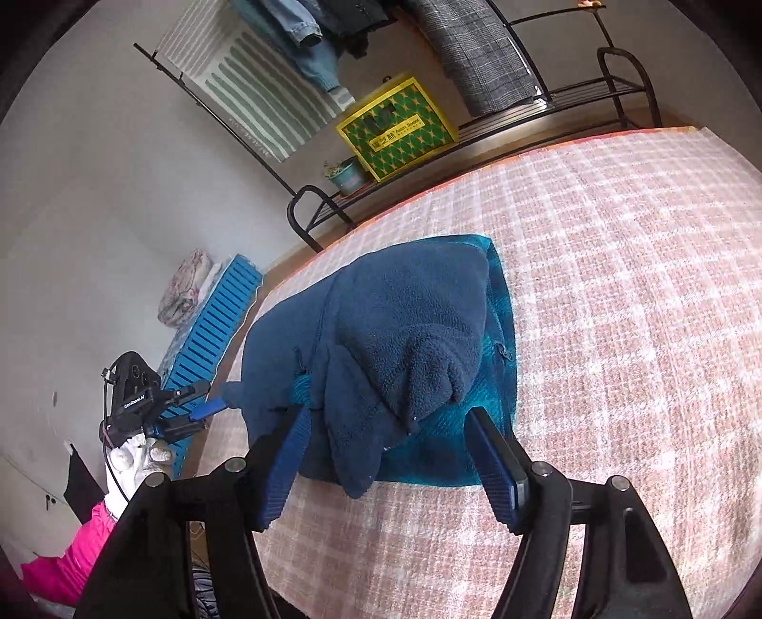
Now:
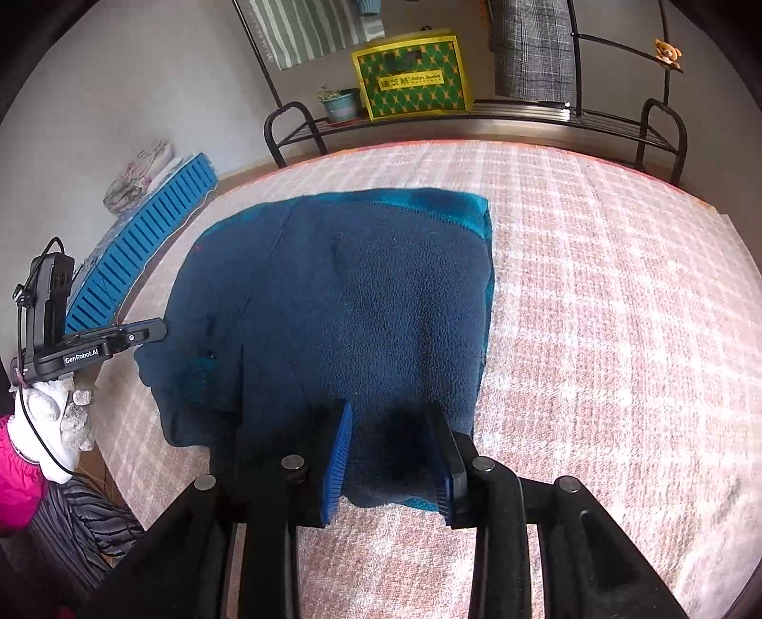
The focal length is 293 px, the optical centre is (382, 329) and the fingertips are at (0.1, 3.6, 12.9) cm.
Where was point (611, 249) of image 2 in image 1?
[605, 225]
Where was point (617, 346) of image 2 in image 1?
[630, 311]
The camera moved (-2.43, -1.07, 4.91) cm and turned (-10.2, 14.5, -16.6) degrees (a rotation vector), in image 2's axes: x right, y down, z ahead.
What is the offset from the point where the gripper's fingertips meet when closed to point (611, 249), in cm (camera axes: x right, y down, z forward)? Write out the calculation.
In image 1: (605, 225)
Lens distortion: large, but it mostly cancels out here
Corrected for the turn = (605, 225) rotated by (10.2, -14.5, 16.6) degrees = (538, 238)
Disparity in x = 538 - 611 = -73 px
Pixels from centre = 538 - 382 = 156 px
Depth = (focal length * move right - pixels from centre * move ahead) / disparity = (293 * (-2.43) - 156 * 4.91) / (-73) = (-711.99 - 765.96) / (-73) = -1477.95 / (-73) = 20.2 cm
Right of the camera ~ 21.2 cm
Down from the camera ~ -7.5 cm
From the fingertips = (right, down, depth) - fingertips = (21.2, -7.5, 20.2) - (0.1, 3.6, 12.9) = (21.1, -11.1, 7.3) cm
Is that point where the fingertips would close? no
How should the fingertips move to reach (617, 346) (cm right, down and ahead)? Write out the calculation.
In image 1: (630, 311)
Lens distortion: large, but it mostly cancels out here
Corrected for the turn = (630, 311) rotated by (10.2, -14.5, 16.6) degrees = (528, 317)
Disparity in x = 528 - 617 = -89 px
Pixels from centre = 528 - 382 = 146 px
Depth = (focal length * move right - pixels from centre * move ahead) / disparity = (293 * (-2.43) - 146 * 4.91) / (-89) = (-711.99 - 716.86) / (-89) = -1428.85 / (-89) = 16.1 cm
Right of the camera ~ 16.9 cm
Down from the camera ~ 1.2 cm
From the fingertips = (right, down, depth) - fingertips = (16.9, 1.2, 16.1) - (0.1, 3.6, 12.9) = (16.8, -2.4, 3.2) cm
Is that point where the fingertips would close? no
